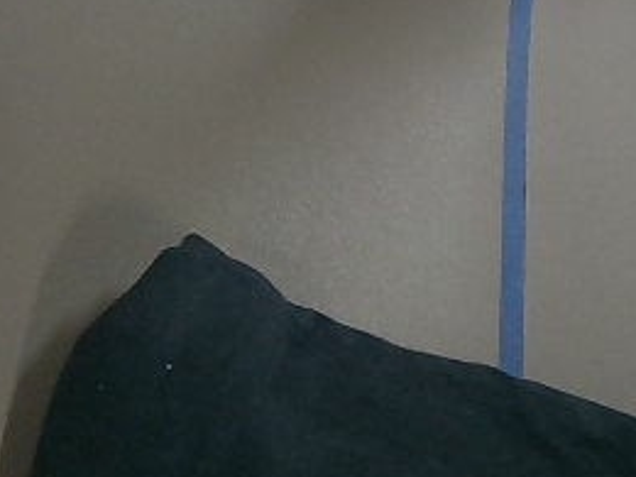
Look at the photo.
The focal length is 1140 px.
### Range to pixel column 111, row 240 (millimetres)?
331

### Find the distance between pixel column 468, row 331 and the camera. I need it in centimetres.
37.6

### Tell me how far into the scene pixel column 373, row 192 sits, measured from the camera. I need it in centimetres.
37.6

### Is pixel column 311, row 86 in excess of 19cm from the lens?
Yes

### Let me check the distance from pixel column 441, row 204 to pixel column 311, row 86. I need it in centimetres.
6.0

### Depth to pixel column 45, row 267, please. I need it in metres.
0.320

